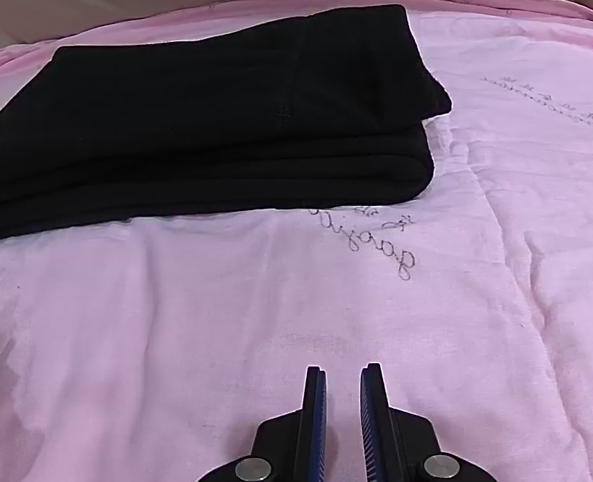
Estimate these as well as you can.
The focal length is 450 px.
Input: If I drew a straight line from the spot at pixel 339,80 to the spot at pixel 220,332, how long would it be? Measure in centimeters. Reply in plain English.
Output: About 15.8 cm.
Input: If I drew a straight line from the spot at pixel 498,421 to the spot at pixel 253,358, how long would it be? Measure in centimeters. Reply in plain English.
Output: About 8.8 cm.
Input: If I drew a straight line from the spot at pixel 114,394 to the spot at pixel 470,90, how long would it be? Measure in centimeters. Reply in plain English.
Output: About 30.6 cm.
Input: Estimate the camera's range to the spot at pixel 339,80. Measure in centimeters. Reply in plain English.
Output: About 24.6 cm.
